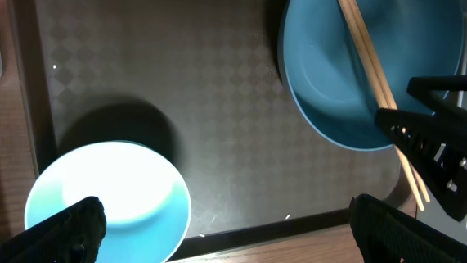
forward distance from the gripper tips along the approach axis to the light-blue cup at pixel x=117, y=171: 123 mm
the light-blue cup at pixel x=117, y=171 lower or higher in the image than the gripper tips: higher
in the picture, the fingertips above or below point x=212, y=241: above
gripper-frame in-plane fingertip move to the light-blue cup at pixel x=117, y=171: 98 mm to the left; 79 mm down
